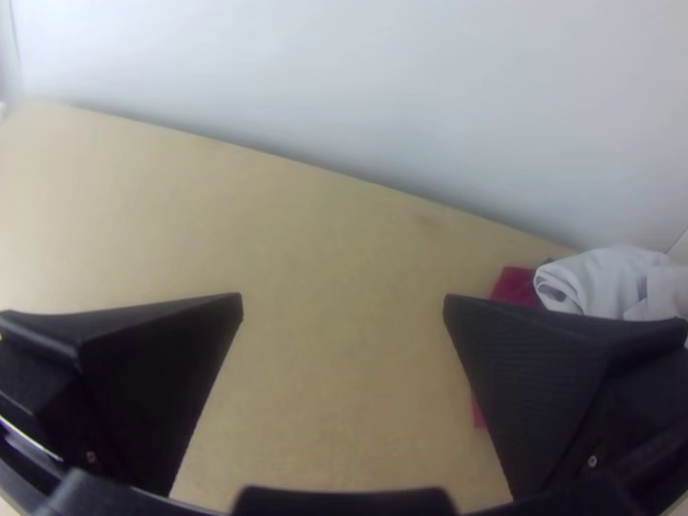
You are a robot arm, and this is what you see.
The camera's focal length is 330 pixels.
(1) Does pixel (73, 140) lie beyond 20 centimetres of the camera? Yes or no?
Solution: Yes
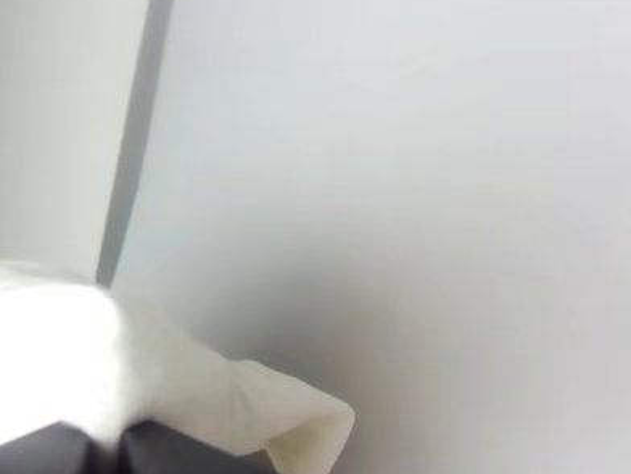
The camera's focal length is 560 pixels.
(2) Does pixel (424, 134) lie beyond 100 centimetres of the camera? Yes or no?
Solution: No
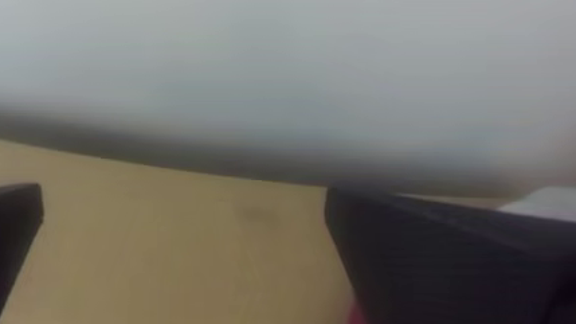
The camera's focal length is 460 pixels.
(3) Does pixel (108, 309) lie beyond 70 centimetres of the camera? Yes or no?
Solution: No
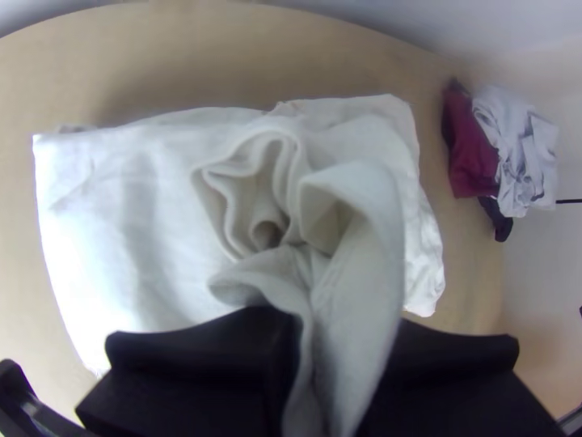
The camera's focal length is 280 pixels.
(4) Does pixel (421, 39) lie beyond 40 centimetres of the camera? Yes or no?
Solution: Yes
